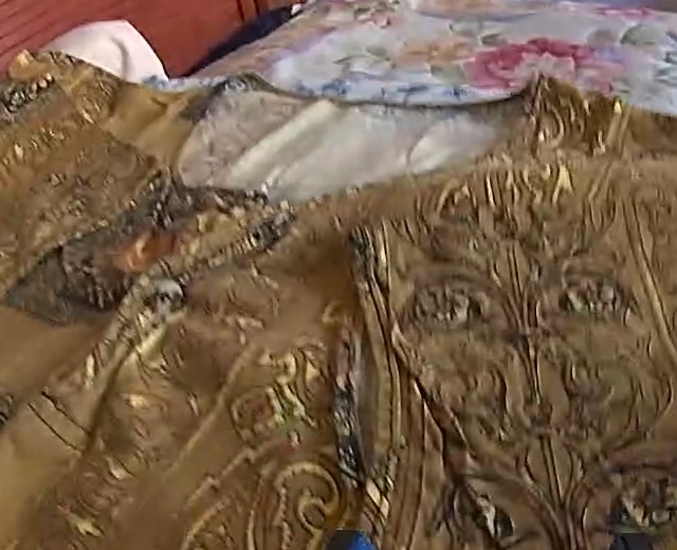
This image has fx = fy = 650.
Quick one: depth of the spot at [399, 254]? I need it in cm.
23.3
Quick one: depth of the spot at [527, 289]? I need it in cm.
20.5
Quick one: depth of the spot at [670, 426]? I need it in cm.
15.5
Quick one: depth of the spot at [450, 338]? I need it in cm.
20.1
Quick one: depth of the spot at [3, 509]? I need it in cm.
20.4
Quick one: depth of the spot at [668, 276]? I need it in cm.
19.1
